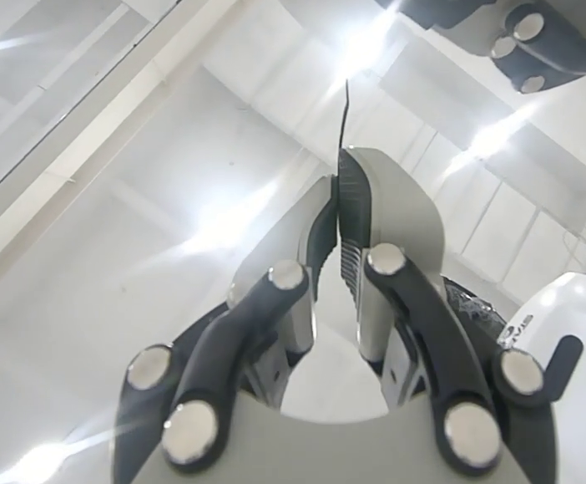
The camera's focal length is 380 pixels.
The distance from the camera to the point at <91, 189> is 3.33 m.
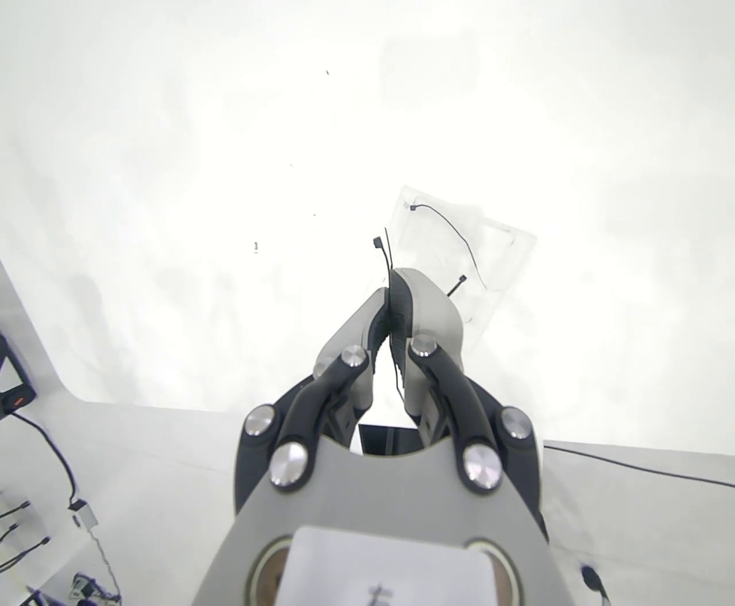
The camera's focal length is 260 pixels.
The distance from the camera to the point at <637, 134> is 0.16 m.
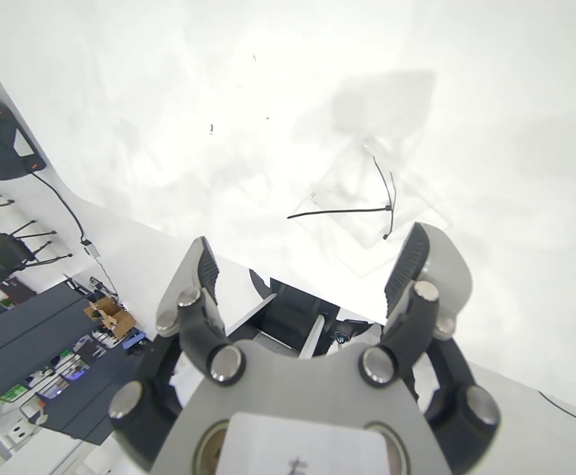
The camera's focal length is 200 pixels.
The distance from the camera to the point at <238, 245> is 0.31 m.
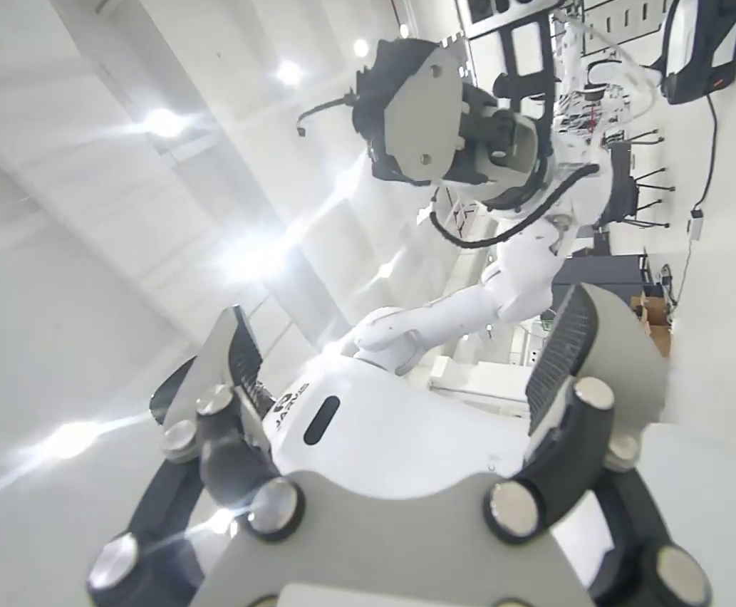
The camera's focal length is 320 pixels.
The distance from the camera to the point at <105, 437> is 2.74 m.
